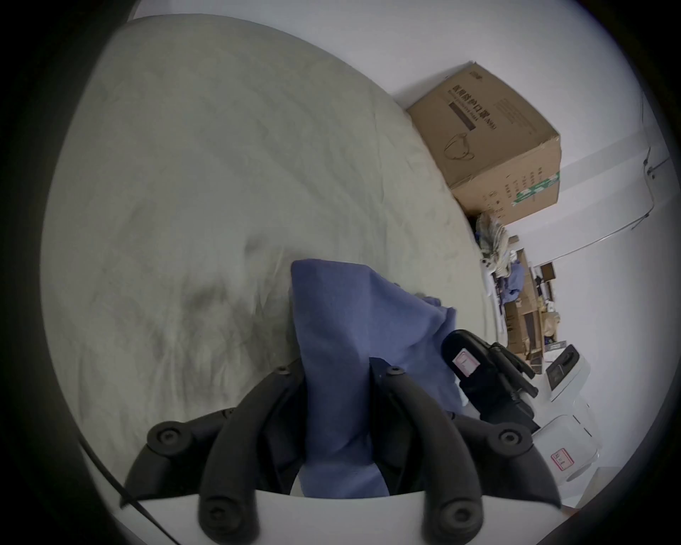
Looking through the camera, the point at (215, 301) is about 0.105 metres away.
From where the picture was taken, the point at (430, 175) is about 0.496 metres away.
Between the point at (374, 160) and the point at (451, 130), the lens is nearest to the point at (374, 160).
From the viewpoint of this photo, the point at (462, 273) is 0.402 metres away.
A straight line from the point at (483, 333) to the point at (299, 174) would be 0.530 metres long.
